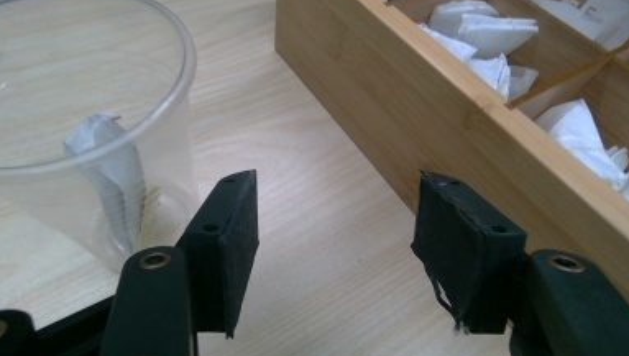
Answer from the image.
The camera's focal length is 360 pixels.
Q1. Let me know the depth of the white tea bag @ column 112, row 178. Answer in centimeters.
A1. 8.9

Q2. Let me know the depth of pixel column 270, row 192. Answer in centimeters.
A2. 18.4

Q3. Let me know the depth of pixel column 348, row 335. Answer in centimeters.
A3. 14.9

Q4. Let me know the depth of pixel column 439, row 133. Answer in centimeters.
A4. 14.8

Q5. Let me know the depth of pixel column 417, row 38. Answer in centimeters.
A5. 14.6

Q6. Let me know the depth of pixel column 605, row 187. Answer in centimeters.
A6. 11.2

